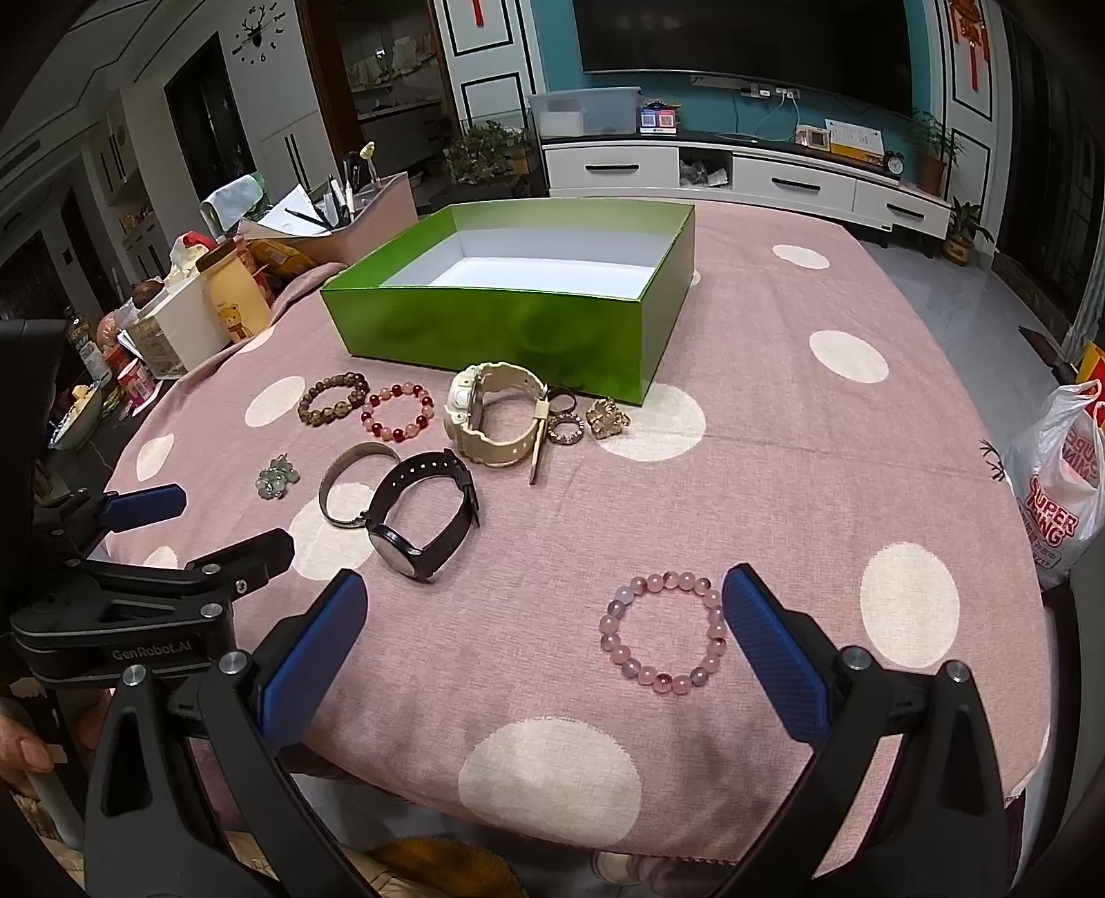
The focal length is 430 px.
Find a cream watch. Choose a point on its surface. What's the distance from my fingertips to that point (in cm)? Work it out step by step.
Where the fingertips would meet: at (550, 566), depth ~ 12.9 cm
Cream watch: at (485, 378), depth ~ 26.5 cm
Forward = object depth - fingertip depth = 26.5 - 12.9 = 13.6 cm
Right of the fingertips ~ -4.0 cm
Down from the fingertips ~ -8.1 cm
Straight-line distance = sqrt(forward**2 + right**2 + down**2) = sqrt(13.6**2 + (-4.0)**2 + (-8.1)**2) = 16.3 cm
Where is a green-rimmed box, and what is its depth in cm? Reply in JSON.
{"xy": [458, 272], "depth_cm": 44.6}
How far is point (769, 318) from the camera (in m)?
0.312
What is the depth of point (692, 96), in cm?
141.1
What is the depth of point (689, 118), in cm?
150.7
